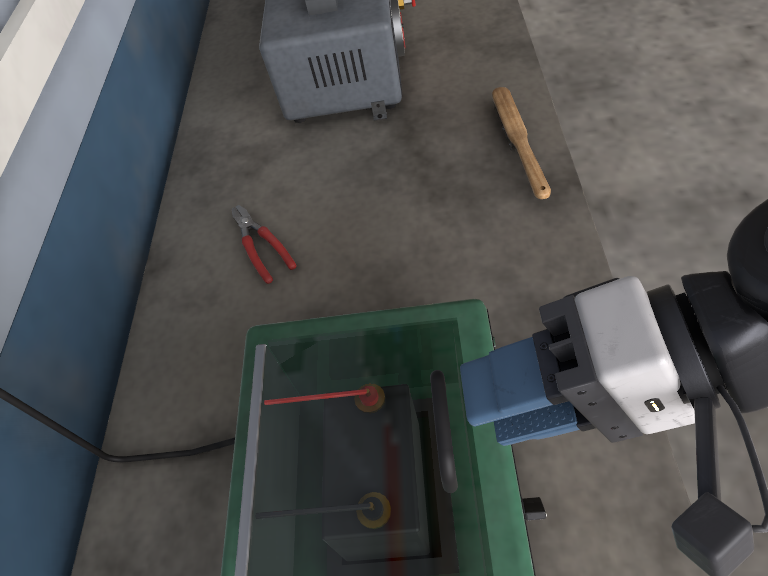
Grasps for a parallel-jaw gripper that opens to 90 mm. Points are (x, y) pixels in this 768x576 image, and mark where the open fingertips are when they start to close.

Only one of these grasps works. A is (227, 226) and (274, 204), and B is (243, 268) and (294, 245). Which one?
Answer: B

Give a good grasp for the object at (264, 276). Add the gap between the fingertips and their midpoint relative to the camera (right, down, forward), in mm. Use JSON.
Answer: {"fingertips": [[239, 253], [277, 231]], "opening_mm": 69, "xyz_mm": [-199, -72, 915]}

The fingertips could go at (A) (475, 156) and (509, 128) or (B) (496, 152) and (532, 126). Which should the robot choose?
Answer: B

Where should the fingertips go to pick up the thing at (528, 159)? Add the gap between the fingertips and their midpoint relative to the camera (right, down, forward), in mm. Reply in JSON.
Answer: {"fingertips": [[504, 153], [533, 147]], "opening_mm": 48, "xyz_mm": [219, -223, 937]}

